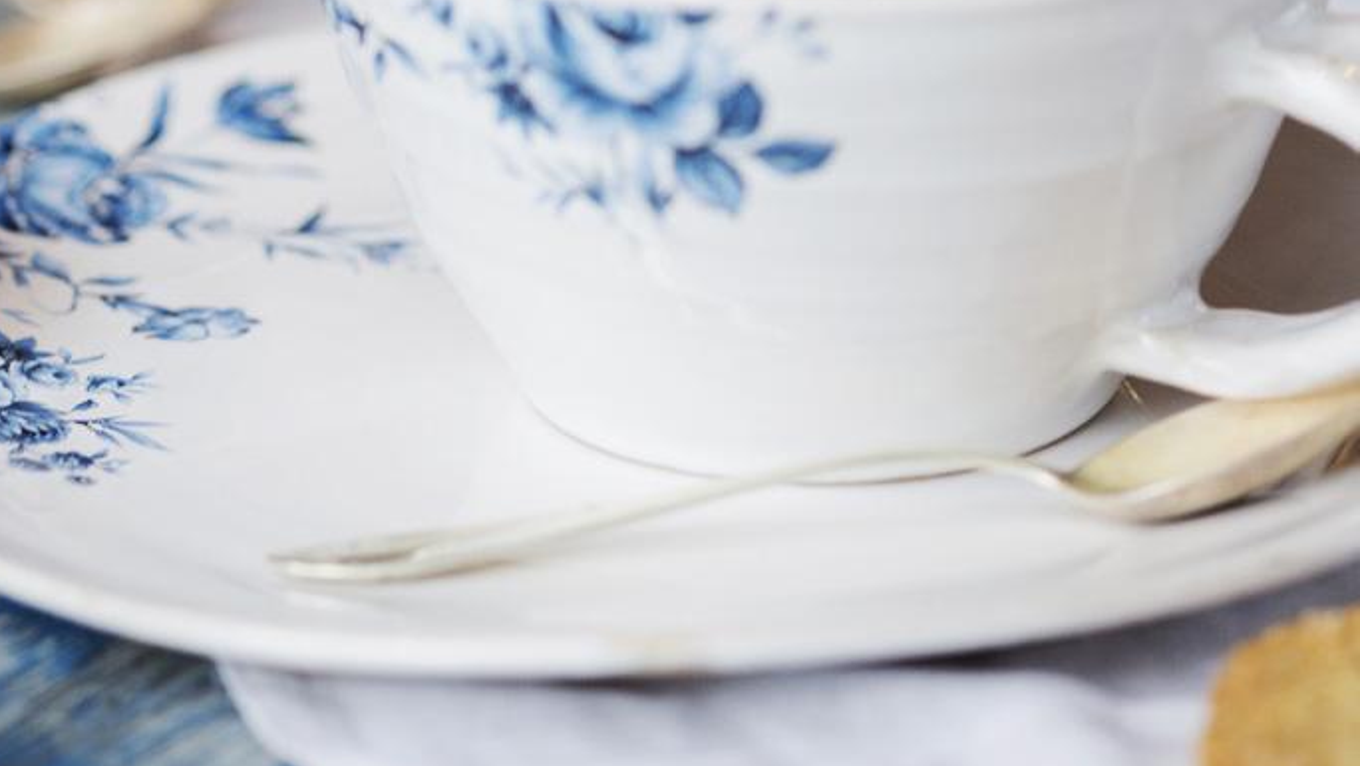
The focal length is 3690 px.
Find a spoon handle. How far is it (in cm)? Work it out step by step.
Location: (597, 516)
Endpoints: (281, 570), (1044, 468)
Apparent span = √((1044 − 281)² + (570 − 468)²) = 770 px
Physical span ≈ 5.8 cm
Distance from the camera = focal length × physical span / apparent span = 3690 × 5.8 / 770 = 27.8 cm
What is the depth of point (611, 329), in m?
0.291
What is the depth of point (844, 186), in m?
0.275
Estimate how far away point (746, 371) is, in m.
0.288
